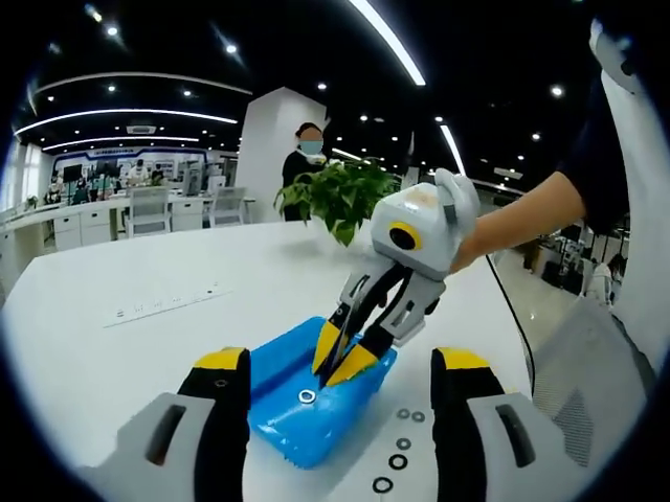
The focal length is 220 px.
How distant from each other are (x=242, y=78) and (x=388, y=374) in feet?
13.56

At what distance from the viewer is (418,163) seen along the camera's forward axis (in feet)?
16.81

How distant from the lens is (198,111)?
3.36 meters

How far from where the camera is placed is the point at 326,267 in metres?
0.64

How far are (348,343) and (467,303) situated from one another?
1.473 feet

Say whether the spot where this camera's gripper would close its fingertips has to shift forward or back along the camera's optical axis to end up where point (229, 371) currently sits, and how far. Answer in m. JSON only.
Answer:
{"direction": "back", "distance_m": 0.042}

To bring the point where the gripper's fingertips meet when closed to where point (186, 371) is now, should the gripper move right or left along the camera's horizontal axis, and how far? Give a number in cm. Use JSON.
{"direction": "left", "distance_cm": 19.0}

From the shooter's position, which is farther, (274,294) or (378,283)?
(274,294)

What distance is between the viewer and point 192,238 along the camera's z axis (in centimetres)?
71.5

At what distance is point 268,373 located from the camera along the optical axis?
0.22m

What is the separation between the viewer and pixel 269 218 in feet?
9.88

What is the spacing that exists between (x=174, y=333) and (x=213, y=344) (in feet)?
0.23

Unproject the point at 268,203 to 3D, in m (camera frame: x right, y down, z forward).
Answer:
(-1.020, -0.697, 3.010)

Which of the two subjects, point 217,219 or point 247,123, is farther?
point 247,123

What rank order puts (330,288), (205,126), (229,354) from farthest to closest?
(205,126)
(330,288)
(229,354)

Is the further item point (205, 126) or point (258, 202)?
point (205, 126)

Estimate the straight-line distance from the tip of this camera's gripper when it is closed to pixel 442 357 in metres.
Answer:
0.05

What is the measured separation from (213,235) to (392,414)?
0.87 metres

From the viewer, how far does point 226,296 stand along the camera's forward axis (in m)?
0.39

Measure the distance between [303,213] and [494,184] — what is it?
591.4 cm

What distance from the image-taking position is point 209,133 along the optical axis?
448.8cm

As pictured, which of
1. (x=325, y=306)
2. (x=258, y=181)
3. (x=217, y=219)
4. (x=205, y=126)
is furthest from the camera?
(x=205, y=126)

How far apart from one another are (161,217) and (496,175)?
6788mm

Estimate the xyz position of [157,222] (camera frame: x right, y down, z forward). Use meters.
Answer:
(-1.859, -0.303, 1.677)

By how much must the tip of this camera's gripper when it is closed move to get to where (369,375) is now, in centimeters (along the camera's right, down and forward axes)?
(2.8, 7.5, 9.5)

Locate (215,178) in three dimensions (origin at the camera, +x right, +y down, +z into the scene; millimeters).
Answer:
(-1984, -1174, 2987)

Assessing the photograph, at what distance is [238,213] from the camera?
8.846 ft
